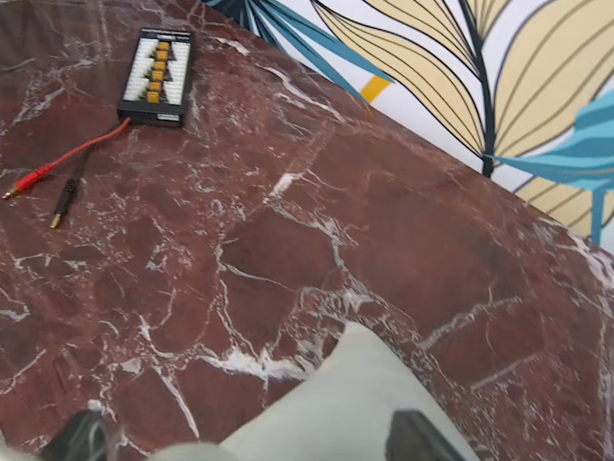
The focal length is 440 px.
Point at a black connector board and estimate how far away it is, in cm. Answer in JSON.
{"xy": [158, 82], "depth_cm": 47.7}
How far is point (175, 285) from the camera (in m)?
0.35
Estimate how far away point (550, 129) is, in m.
0.41
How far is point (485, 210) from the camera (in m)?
0.43
